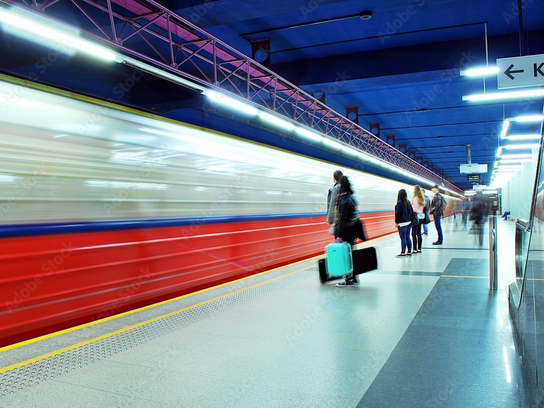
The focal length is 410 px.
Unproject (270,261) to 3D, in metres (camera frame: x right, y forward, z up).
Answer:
(-0.03, 7.82, -1.09)

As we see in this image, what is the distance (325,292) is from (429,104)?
10483 mm

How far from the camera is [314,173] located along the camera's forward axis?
987cm

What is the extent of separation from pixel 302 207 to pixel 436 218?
16.2 feet

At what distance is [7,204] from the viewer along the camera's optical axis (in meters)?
3.43

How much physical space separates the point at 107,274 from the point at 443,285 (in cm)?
430

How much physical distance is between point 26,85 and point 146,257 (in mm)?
2154

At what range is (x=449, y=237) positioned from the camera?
46.5ft

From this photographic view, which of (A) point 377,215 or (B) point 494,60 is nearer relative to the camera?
(B) point 494,60

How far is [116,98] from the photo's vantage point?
777 cm

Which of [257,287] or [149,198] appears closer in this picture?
[149,198]

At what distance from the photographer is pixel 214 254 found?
6107 millimetres

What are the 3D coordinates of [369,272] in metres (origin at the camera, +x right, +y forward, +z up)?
(1.61, 6.81, -1.13)

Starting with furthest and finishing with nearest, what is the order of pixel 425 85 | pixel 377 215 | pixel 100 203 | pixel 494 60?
pixel 377 215
pixel 425 85
pixel 494 60
pixel 100 203

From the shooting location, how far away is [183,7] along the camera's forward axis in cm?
678

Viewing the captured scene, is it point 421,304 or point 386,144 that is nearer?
point 421,304

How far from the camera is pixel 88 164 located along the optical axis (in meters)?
4.14

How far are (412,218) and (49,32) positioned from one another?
23.7ft

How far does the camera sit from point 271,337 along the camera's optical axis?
142 inches

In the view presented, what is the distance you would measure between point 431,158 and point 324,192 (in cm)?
2207

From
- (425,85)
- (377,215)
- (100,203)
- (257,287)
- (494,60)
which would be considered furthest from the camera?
(377,215)

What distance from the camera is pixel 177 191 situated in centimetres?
536

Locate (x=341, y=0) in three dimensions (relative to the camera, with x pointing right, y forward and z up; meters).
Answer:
(1.03, 6.16, 3.02)
